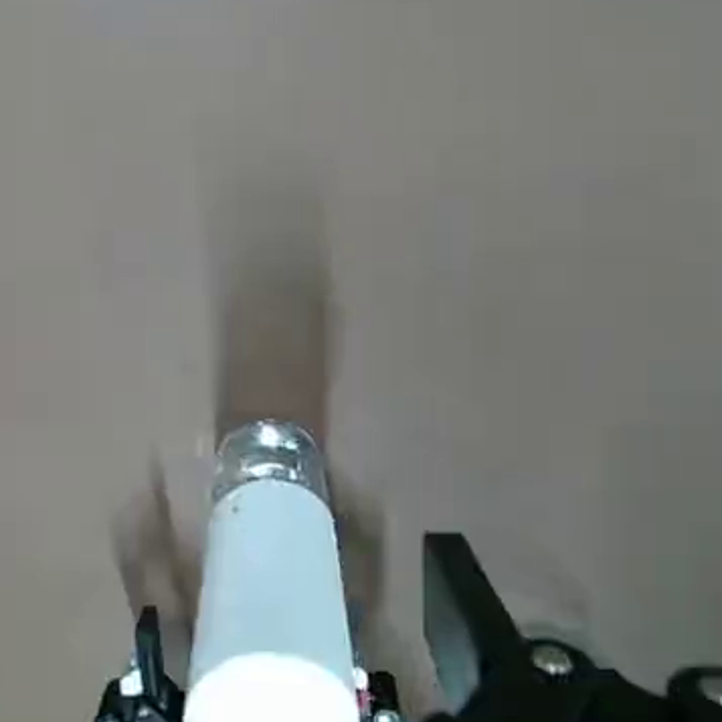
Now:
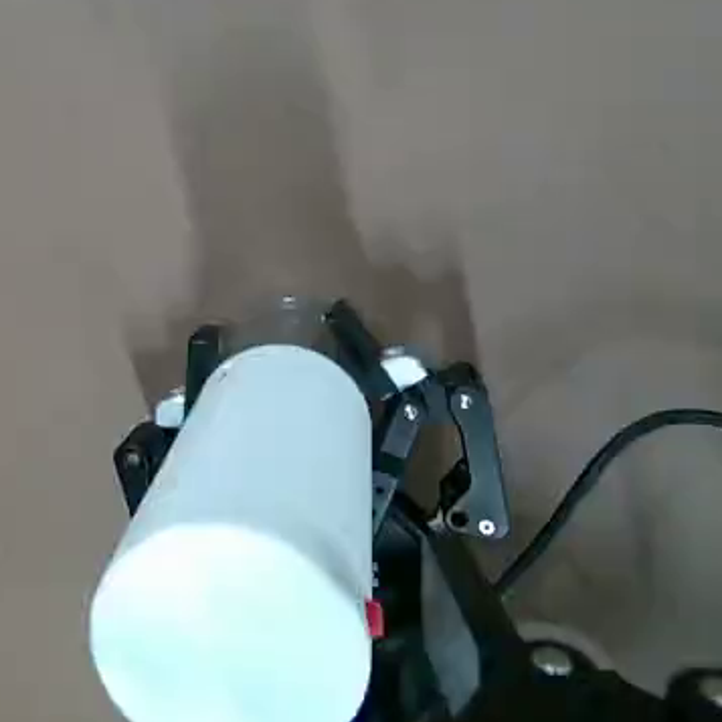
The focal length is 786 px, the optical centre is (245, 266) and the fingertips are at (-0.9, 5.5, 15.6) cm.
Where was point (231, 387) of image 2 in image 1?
[244, 523]
